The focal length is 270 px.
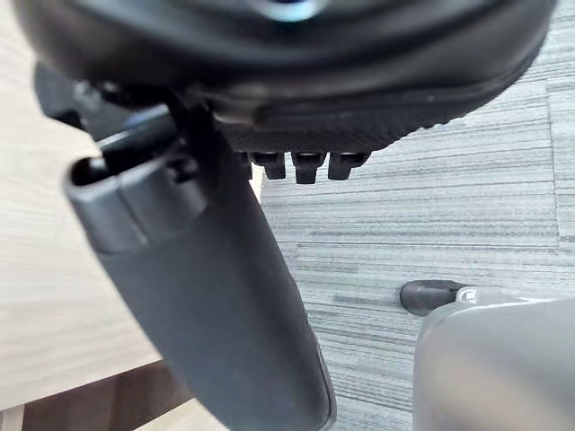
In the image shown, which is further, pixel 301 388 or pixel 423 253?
pixel 423 253

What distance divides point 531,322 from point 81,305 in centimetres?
41.8

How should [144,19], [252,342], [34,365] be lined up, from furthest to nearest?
[34,365]
[252,342]
[144,19]

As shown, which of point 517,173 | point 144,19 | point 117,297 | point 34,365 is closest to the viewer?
point 144,19

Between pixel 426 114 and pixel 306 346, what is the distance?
2.97 inches

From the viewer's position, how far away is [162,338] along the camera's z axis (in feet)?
0.224

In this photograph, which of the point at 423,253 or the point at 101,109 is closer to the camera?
the point at 101,109

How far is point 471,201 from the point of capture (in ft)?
1.695

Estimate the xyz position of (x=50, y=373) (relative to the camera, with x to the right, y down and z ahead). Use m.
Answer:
(-0.255, 0.165, 0.280)

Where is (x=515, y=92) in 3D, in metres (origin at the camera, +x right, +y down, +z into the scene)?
(0.427, -0.240, 0.514)

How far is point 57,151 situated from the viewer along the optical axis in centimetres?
28.8

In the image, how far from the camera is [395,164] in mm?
586

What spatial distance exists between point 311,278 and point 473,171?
1.299 feet

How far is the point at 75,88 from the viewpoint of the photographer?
0.166 ft

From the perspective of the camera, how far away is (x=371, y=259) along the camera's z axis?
57.3cm

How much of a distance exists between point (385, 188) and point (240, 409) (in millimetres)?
564

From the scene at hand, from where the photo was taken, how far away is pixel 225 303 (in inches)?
2.59

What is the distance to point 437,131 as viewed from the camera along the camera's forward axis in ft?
1.841

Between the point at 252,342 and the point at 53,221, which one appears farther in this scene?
the point at 53,221

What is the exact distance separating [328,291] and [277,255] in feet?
1.794

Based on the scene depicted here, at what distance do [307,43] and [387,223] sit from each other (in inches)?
22.21

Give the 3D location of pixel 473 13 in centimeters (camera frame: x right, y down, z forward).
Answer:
(3.0, -3.3, 4.3)

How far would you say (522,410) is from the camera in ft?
0.488
